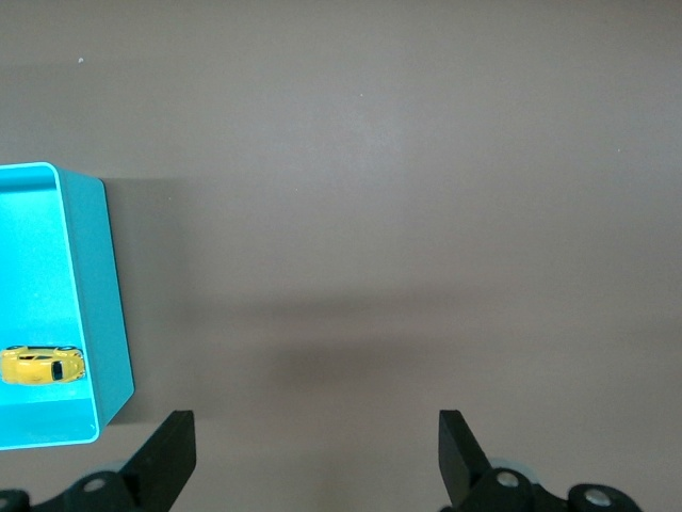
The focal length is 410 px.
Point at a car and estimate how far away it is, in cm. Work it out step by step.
Position in the image: (43, 366)
Edges: (42, 347), (42, 384)
Span in the image = 384 - 347 = 37 px
Real span ~ 4.8 cm
Distance = focal length * real span / span in the image = 410 * 4.8 / 37 = 53.2 cm
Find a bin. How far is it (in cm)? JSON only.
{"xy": [101, 321], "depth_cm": 49.5}
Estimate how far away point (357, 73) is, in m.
0.52
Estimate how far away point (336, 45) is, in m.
0.51
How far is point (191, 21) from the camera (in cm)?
50.6
